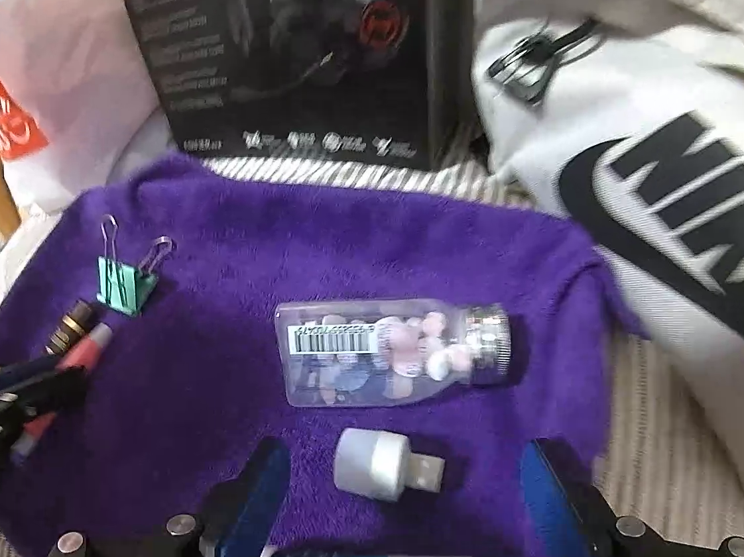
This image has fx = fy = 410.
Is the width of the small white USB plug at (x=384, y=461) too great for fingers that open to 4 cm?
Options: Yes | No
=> No
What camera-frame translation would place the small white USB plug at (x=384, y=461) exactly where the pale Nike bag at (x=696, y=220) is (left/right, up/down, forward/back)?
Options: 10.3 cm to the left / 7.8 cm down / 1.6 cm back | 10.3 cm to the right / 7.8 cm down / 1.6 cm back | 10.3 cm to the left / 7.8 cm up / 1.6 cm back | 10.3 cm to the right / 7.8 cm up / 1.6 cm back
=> 10.3 cm to the right / 7.8 cm up / 1.6 cm back
